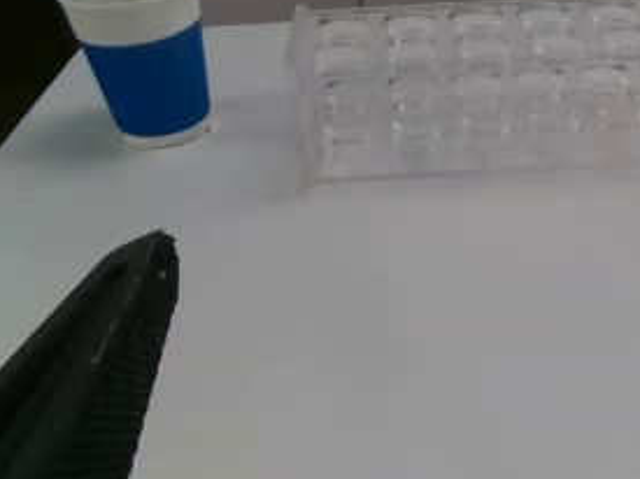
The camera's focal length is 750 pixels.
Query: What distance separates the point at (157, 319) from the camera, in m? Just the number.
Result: 0.112
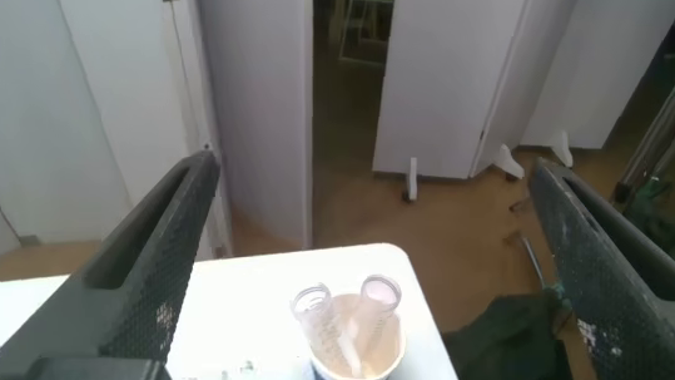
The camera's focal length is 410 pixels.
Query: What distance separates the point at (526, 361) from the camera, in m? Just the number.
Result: 1.017
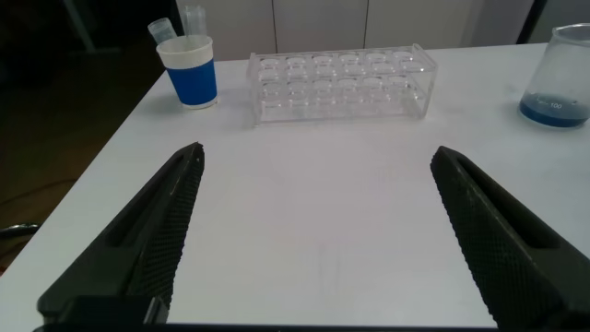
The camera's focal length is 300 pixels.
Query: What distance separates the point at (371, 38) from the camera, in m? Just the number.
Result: 1.304
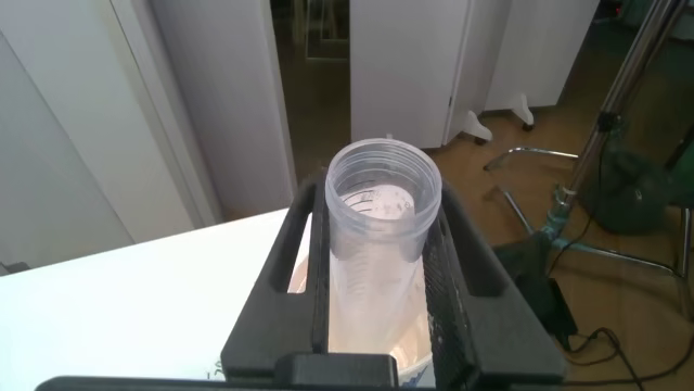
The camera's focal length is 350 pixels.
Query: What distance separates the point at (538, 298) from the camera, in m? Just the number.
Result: 0.917
